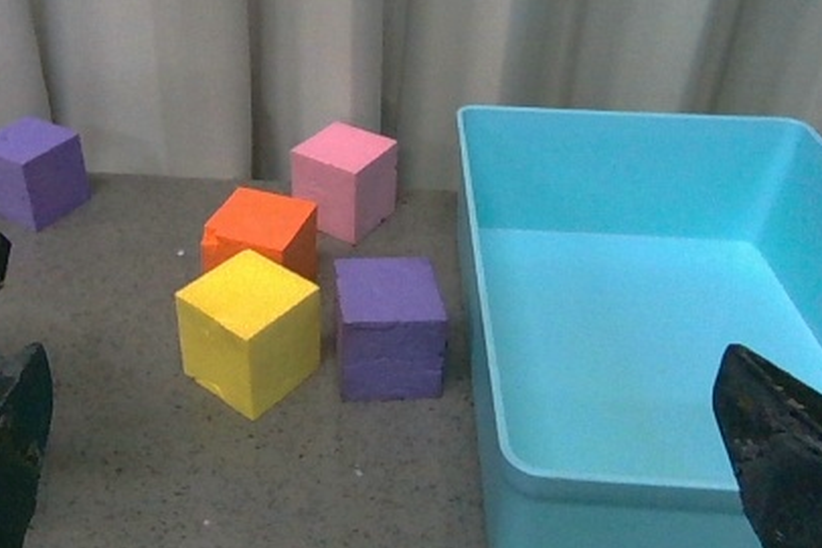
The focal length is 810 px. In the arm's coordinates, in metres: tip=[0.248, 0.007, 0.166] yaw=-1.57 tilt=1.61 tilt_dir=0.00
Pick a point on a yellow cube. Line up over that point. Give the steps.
Yellow cube: pixel (248, 316)
Spot straight below the gripper: below the image
Error right in the image ≈ -0.043 m
Error up in the image ≈ 0.277 m
Image right, in the arm's axes = (cos(yaw), sin(yaw)) = (cos(-1.57), sin(-1.57)) = (0.001, -1.000)
Image up, in the arm's axes = (-sin(yaw), cos(yaw)) = (1.000, 0.001)
Move = error right · image right + error up · image up = -0.043 · (0.001, -1.000) + 0.277 · (1.000, 0.001) = (0.277, 0.043) m
New position = tip + move = (0.248, 0.007) + (0.277, 0.043) = (0.525, 0.050) m
Length of the move = √(0.277² + 0.043²) = 0.280 m
Lined up to begin with (within 0.02 m)? 0.280 ≥ 0.02, so no
